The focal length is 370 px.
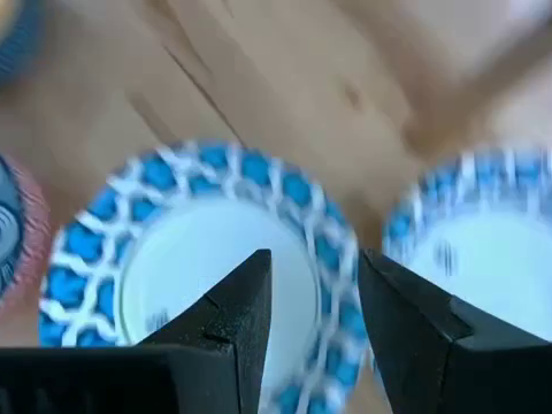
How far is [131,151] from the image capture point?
271mm

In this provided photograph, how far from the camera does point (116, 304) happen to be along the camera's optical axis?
246 mm

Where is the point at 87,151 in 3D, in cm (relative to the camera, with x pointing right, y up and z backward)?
(-13.4, 4.0, -27.0)

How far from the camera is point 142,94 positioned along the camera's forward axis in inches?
10.81

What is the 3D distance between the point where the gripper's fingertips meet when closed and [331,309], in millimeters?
126

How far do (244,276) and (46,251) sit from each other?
0.204m

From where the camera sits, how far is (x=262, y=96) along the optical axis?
0.276 metres

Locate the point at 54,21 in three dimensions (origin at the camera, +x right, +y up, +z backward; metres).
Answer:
(-0.163, 0.137, -0.277)

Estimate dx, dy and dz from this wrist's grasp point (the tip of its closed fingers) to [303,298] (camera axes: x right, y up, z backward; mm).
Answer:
(5, -43, -143)

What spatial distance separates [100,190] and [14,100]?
9.0 cm

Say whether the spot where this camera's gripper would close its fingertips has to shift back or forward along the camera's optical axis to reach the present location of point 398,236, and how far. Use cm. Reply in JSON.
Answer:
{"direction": "forward", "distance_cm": 11.7}

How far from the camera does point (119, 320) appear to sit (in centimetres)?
24.8

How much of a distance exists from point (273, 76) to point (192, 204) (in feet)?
0.369

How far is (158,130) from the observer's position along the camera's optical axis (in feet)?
0.896

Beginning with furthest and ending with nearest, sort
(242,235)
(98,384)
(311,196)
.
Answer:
(242,235) > (311,196) > (98,384)

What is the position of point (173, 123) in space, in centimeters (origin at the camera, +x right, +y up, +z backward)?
(-7.5, 6.1, -27.4)

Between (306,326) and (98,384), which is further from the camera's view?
(306,326)

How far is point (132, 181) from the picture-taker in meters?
0.225

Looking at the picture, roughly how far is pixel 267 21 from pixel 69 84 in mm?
152

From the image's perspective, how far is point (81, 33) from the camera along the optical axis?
27.6 centimetres

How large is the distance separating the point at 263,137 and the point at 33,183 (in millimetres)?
149

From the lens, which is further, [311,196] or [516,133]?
[516,133]

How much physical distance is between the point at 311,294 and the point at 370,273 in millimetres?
162

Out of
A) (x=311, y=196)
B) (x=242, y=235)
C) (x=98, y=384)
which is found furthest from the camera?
(x=242, y=235)

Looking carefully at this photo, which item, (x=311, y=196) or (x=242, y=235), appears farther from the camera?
(x=242, y=235)

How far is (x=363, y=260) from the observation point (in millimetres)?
100

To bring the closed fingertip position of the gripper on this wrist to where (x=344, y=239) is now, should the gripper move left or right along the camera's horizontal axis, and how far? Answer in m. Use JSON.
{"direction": "right", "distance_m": 0.027}
